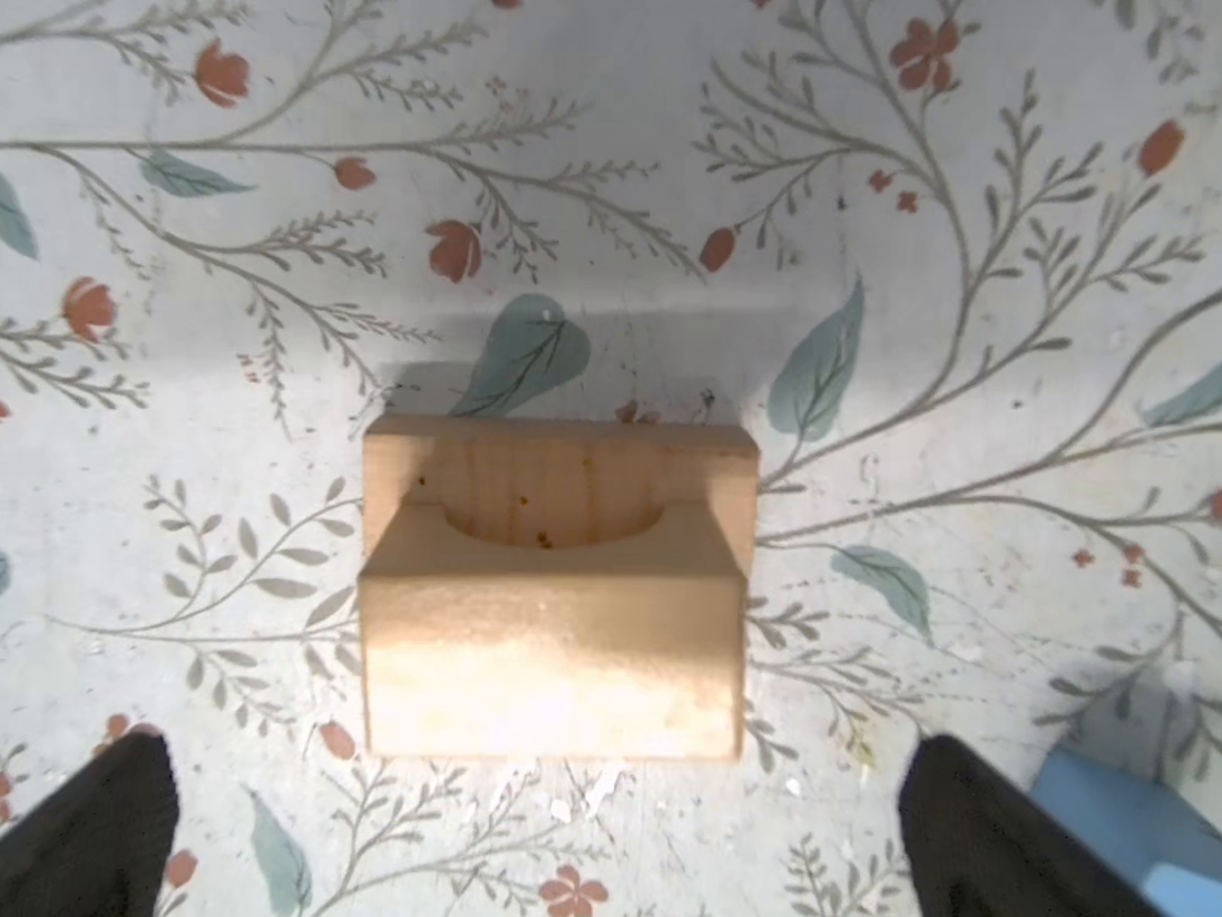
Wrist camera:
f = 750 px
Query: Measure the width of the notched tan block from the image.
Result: 5.7 cm
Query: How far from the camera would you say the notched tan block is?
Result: 11.2 cm
